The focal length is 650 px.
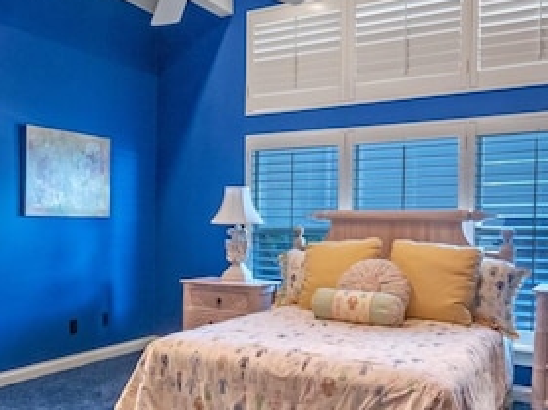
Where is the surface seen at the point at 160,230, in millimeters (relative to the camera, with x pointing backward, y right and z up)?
(-5781, -1047, -231)

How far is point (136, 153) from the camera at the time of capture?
5556 millimetres

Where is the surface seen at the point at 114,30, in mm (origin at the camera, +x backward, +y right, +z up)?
(-5266, -1332, 1453)

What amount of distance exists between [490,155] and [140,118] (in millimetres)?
2789

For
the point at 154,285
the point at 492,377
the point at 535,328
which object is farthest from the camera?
the point at 154,285

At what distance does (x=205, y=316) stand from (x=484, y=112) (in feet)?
7.61

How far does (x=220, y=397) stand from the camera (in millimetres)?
2984

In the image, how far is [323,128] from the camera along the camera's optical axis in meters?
5.05

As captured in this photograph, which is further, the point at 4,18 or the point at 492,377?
the point at 4,18

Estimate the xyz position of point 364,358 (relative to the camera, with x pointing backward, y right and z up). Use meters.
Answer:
(-2.87, 0.37, -0.66)

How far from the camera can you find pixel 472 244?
4.51 m

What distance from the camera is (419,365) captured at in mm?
2791

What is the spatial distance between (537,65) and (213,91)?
238cm

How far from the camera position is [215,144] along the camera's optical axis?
547 centimetres

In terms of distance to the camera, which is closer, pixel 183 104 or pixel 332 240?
pixel 332 240

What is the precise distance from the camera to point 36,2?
177 inches

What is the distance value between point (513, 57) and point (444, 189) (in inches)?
36.3

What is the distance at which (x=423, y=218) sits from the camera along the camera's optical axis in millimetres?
4456

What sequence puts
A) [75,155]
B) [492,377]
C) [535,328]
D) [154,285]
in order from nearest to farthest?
[492,377]
[535,328]
[75,155]
[154,285]

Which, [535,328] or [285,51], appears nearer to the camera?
[535,328]

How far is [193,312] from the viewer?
4701 mm

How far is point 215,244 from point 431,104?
6.52 feet

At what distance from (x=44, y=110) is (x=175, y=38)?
1.58 metres
